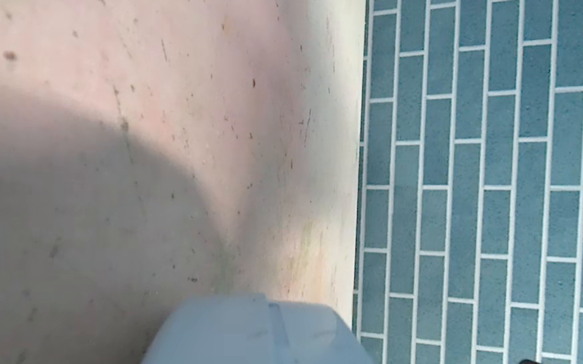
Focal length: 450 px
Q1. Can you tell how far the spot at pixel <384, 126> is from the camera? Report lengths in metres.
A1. 0.722 m.

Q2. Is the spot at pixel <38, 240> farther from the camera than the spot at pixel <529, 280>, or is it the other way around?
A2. The spot at pixel <529, 280>.

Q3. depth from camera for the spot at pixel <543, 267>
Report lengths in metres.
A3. 0.651 m.

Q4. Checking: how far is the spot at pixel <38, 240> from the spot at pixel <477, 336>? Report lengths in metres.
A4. 0.699 m.

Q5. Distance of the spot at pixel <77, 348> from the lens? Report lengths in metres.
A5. 0.081 m.

